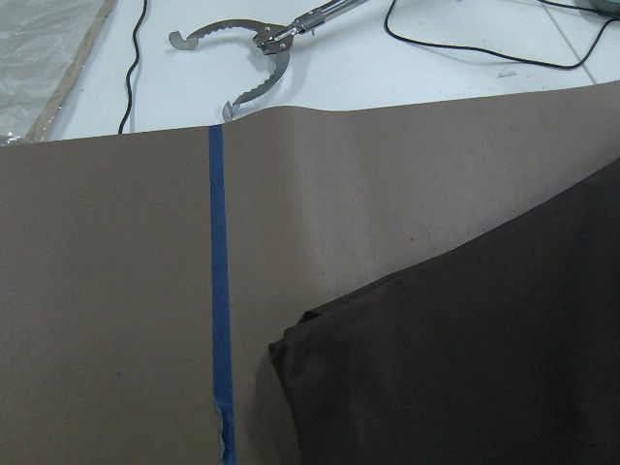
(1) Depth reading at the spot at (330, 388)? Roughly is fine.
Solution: Roughly 23 cm.
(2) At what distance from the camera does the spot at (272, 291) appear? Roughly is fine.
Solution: That's 27 cm.
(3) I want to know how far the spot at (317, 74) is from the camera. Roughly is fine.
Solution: Close to 52 cm.
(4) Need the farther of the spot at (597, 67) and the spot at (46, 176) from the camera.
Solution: The spot at (597, 67).
